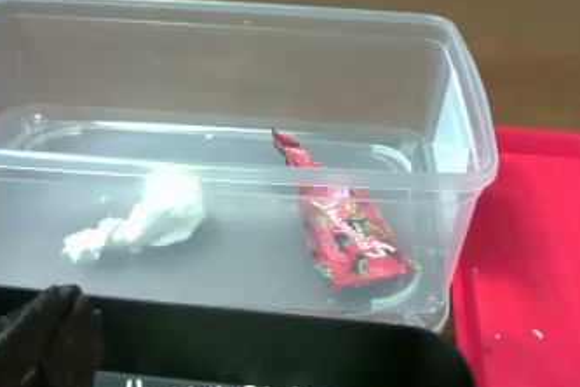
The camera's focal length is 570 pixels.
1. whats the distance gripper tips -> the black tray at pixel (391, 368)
roughly 0.177 m
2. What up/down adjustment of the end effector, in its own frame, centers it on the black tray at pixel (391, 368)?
0.141 m down
